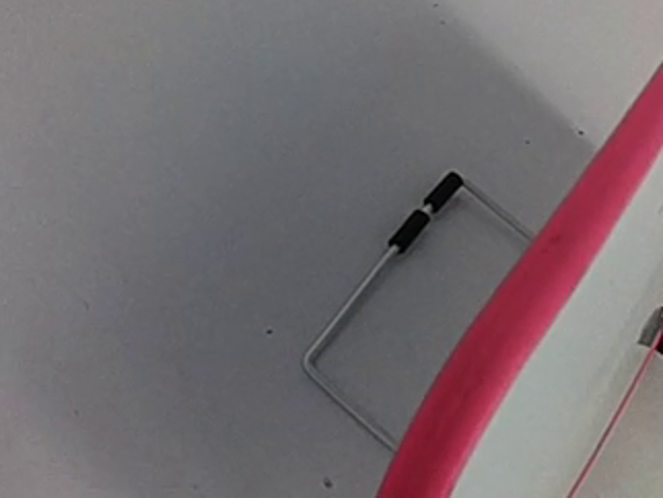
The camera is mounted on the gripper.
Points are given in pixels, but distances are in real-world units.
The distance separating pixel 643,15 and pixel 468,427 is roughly 59.7cm.
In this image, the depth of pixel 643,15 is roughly 55.3cm.
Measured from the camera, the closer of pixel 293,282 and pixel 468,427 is pixel 468,427.
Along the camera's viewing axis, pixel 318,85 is 43.1cm out.
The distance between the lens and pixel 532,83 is 47.7cm.
